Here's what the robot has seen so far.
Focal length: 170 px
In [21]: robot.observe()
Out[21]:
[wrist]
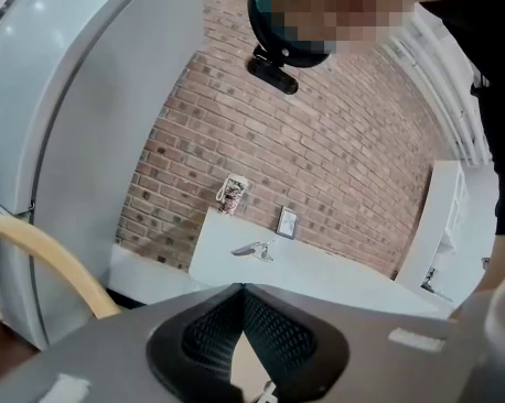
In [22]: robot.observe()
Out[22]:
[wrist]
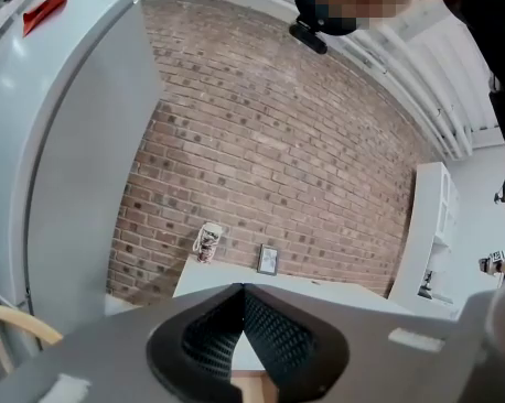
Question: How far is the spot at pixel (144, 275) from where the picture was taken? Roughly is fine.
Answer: Roughly 714 millimeters from the viewpoint.

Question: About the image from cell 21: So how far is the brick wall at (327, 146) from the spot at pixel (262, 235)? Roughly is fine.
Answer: Best guess: 624 millimeters.

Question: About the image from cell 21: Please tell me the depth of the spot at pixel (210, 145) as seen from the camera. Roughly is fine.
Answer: It's 753 millimeters away.

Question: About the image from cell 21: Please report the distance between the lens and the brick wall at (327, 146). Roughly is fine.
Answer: Estimated at 895 millimeters.

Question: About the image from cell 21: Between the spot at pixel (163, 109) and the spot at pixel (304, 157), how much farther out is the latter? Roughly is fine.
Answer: My estimate is 196 millimeters.

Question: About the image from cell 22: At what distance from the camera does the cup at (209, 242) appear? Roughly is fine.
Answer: Around 691 millimeters.

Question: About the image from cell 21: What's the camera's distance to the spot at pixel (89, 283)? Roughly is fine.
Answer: Roughly 149 millimeters.

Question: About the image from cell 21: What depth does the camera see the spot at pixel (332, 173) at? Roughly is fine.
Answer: The camera is 927 millimeters from the spot at pixel (332, 173).

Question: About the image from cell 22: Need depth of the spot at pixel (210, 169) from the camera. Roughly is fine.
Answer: Approximately 799 millimeters.

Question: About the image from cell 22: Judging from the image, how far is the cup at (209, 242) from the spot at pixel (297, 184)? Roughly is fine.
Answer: My estimate is 573 millimeters.

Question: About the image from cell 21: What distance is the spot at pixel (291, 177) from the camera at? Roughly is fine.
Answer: Roughly 870 millimeters from the viewpoint.

